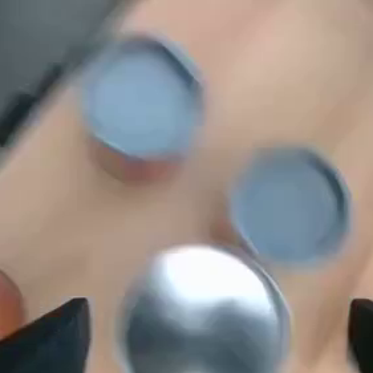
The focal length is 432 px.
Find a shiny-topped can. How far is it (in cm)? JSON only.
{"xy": [203, 329], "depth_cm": 16.9}
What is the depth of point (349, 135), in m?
0.292
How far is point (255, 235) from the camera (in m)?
0.217
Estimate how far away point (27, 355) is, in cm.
7.3
